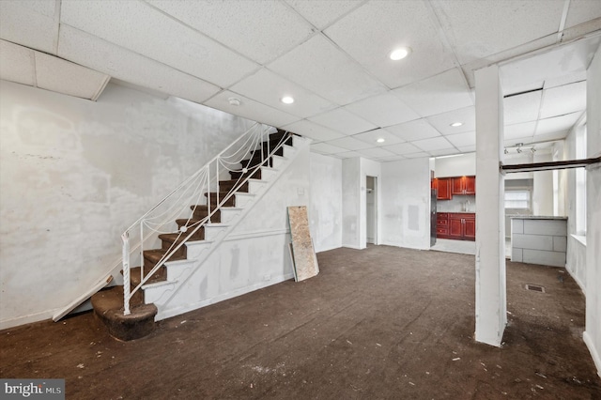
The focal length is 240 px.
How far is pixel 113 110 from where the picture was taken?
11.3 ft

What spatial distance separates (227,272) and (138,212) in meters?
1.64

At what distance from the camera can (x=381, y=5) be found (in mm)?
1606

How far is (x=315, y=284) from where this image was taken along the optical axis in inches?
165

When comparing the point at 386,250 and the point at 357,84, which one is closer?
the point at 357,84

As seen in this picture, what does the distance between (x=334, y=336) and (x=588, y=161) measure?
2.87 m

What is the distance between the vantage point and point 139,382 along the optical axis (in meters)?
1.92

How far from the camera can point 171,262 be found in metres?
2.98

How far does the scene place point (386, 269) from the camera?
5.13m

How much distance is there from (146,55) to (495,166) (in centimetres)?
344

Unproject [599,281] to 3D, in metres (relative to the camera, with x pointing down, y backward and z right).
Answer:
(0.68, -2.01, 2.52)

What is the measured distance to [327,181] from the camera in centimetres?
705

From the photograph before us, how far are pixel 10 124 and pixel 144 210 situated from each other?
1.67 meters

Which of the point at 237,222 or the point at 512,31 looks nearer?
the point at 512,31

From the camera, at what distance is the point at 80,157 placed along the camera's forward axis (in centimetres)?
317

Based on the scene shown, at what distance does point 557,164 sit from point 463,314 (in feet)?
6.53

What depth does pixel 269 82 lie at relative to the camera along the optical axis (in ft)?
8.67

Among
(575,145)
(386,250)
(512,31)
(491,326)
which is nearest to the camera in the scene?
(512,31)

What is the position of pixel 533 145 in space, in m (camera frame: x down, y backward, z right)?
(-1.30, -5.64, 5.51)

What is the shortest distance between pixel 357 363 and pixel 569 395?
1.52m

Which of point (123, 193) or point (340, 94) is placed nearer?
point (340, 94)

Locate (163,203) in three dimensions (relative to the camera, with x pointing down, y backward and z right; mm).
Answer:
(53, -3889, -2222)

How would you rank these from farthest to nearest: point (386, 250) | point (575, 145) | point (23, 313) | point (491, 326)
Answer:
point (386, 250)
point (575, 145)
point (23, 313)
point (491, 326)
